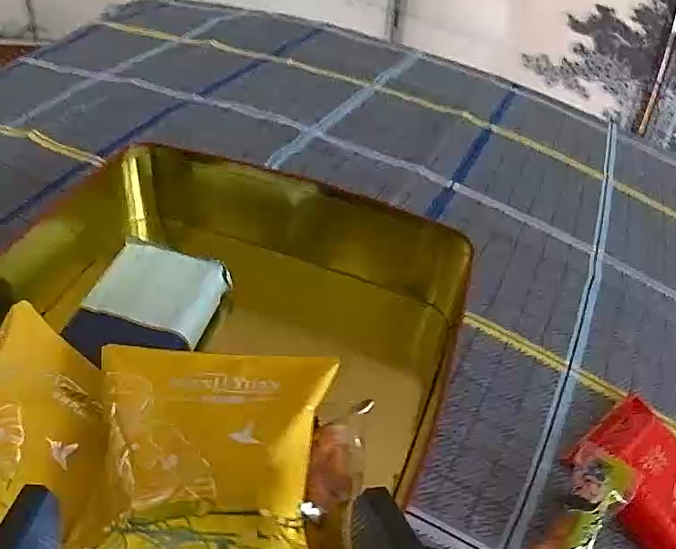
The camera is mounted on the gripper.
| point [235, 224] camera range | 10.9 inches |
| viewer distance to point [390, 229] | 9.7 inches |
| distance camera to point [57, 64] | 18.0 inches |
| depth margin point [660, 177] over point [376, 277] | 6.5 inches |
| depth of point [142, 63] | 18.1 inches |
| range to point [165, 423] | 5.4 inches |
